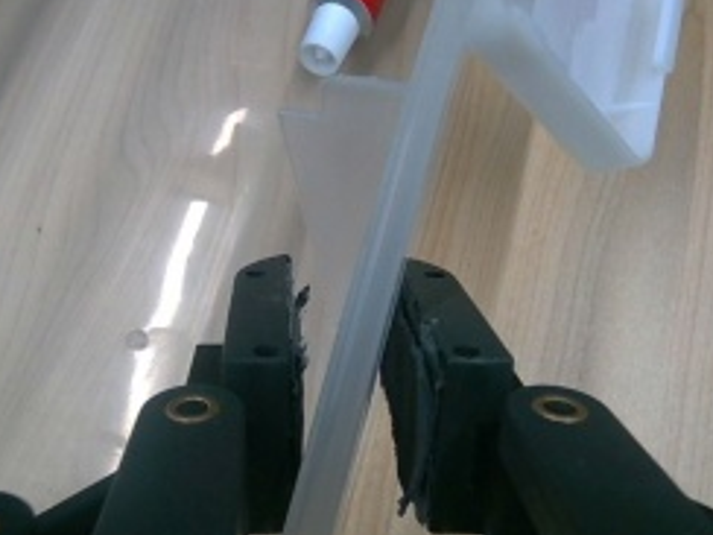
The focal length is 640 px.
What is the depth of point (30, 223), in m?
0.20
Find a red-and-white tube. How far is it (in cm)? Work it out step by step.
Position in the image: (352, 19)
Edge pixels: (314, 9), (370, 28)
Span in the image = √((370 - 314)² + (28 - 9)²) = 59 px
Actual span ≈ 1.8 cm
Depth = focal length · actual span / span in the image = 640 · 1.8 / 59 = 19.5 cm
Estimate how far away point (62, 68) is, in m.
0.22
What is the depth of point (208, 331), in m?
0.18
